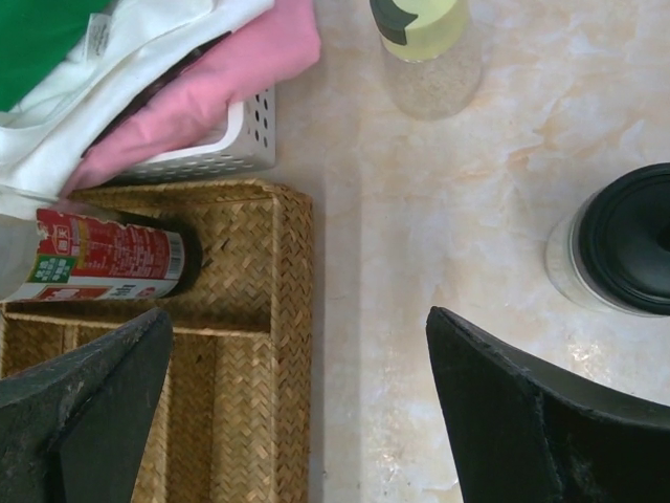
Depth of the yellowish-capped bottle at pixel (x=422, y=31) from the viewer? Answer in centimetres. 23.0 centimeters.
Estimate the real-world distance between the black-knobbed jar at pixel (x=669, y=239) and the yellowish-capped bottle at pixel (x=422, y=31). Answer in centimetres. 14.4 centimeters.
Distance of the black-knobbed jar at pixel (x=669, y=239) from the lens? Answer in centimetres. 17.2 centimeters.
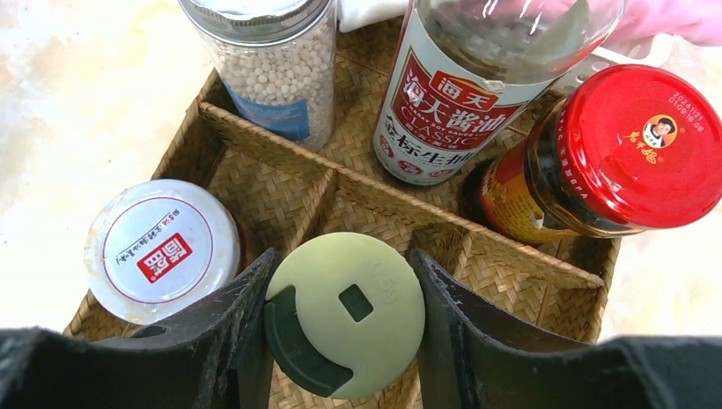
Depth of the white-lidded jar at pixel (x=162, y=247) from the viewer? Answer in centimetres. 15.7 centimeters.
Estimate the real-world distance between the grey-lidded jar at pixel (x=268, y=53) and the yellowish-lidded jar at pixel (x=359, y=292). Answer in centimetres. 9.4 centimeters.
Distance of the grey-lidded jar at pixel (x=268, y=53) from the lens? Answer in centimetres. 14.1 centimeters.
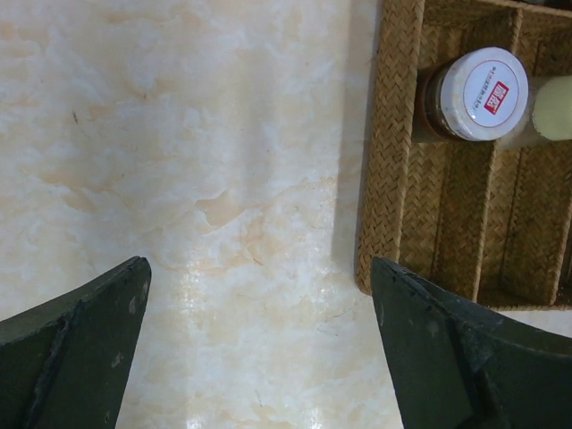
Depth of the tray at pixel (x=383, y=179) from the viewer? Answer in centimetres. 32.6 centimeters.
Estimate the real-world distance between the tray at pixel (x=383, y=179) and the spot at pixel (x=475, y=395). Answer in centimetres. 25.9 centimeters.
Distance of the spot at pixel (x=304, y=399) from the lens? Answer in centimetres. 38.4 centimeters.
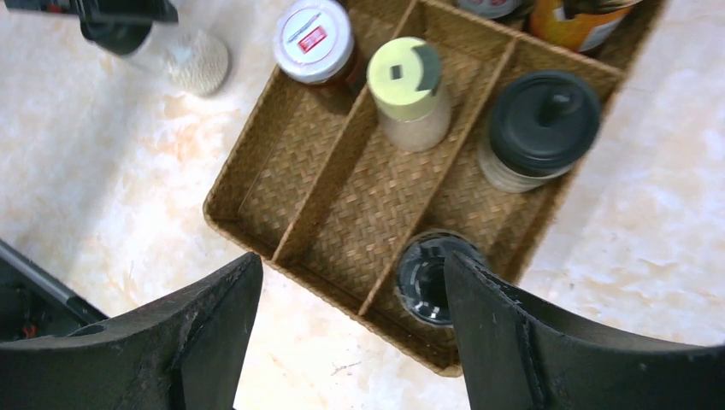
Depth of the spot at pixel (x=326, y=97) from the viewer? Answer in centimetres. 31.3 centimeters.
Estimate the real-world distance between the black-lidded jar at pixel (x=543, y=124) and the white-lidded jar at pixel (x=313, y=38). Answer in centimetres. 17.0 centimeters.
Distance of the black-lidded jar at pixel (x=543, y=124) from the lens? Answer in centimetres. 21.4 centimeters.
